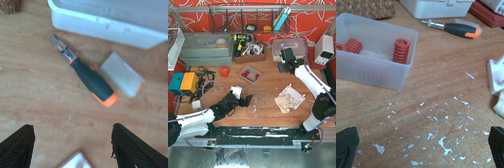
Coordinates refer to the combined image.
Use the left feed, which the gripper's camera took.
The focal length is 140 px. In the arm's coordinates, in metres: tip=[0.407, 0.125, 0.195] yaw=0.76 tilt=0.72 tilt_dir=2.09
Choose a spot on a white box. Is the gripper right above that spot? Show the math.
White box: at (112, 24)
Where the gripper would land: (56, 120)
Gap right in the image ≈ 0.095 m
Gap up in the image ≈ 0.174 m
Image right, in the arm's axes = (cos(yaw), sin(yaw)) = (cos(0.76), sin(0.76)) = (0.725, 0.689)
Image up, in the arm's axes = (-sin(yaw), cos(yaw)) = (-0.689, 0.725)
Move = gap right × image right + gap up × image up = 0.095 × (0.725, 0.689) + 0.174 × (-0.689, 0.725) = (-0.051, 0.192) m
New position = tip + move = (0.407, 0.125) + (-0.051, 0.192) = (0.356, 0.317) m
Length of the move = √((-0.051)² + 0.192²) = 0.199 m
Lined up (within 0.02 m)? 0.199 ≥ 0.02, so no
